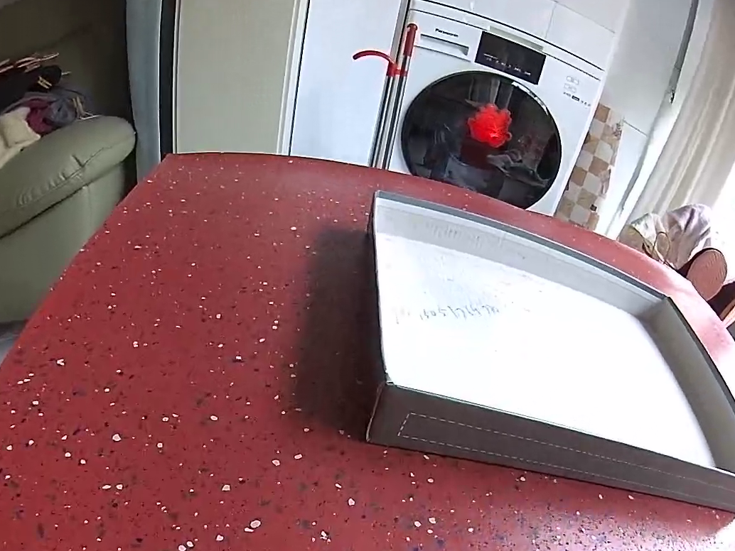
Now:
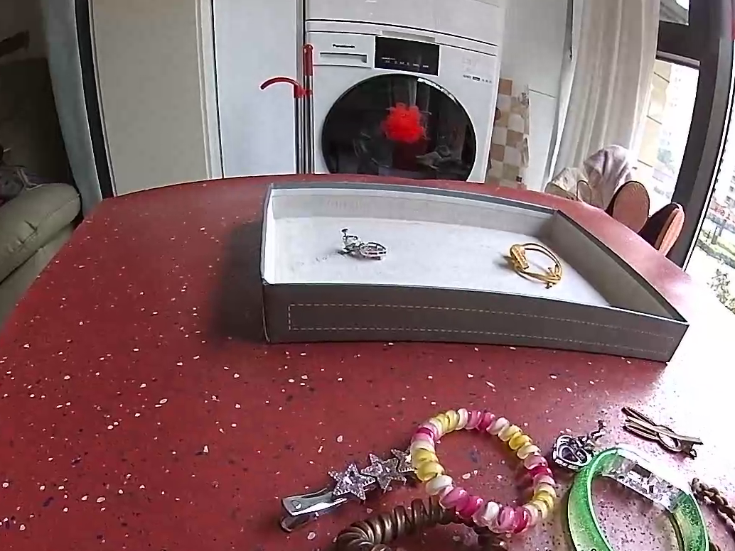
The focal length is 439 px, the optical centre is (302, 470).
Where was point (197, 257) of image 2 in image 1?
[289, 273]
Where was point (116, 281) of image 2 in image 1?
[183, 285]
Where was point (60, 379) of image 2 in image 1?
[107, 439]
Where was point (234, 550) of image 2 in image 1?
out of view
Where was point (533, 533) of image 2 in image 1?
out of view
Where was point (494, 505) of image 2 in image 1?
out of view
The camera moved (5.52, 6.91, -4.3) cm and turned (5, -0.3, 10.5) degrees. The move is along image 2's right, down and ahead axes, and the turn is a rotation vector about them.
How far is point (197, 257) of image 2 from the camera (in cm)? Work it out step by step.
Match in image 1: (289, 273)
Lens distortion: too large to triangulate
Estimated depth ≈ 30.5 cm
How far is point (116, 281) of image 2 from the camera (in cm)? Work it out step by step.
Match in image 1: (183, 285)
Lens distortion: too large to triangulate
Estimated depth ≈ 29.0 cm
